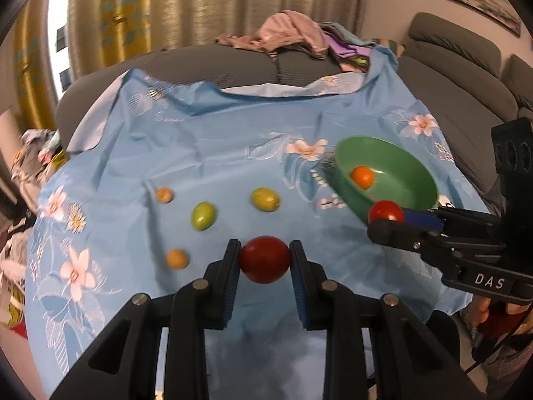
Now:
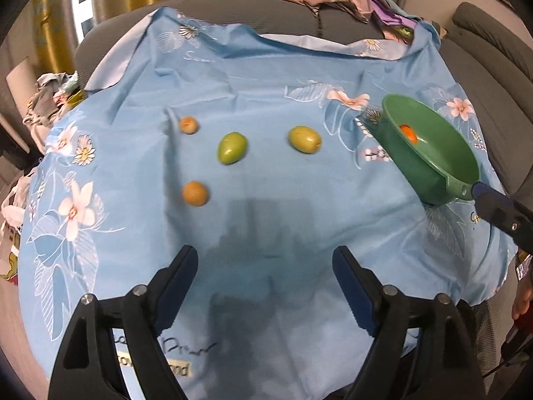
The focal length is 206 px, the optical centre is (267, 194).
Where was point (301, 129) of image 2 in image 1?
[261, 190]
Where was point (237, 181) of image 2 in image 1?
[211, 244]
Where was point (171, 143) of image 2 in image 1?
[152, 214]
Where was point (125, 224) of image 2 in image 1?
[123, 287]
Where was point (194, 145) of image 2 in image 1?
[171, 214]
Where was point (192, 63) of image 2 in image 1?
[162, 125]
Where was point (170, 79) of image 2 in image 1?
[144, 144]
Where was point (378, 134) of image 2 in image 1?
[335, 179]
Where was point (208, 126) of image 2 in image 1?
[182, 193]
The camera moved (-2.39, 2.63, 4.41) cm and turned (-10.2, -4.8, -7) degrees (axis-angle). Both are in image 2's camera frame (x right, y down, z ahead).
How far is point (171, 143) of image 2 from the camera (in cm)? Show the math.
Same point in image 1: (152, 214)
Lens distortion: too large to triangulate
Depth by eye ≈ 23.9 cm
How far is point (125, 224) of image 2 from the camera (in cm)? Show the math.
Same point in image 1: (123, 287)
Lens distortion: too large to triangulate
Depth by eye ≈ 18.8 cm
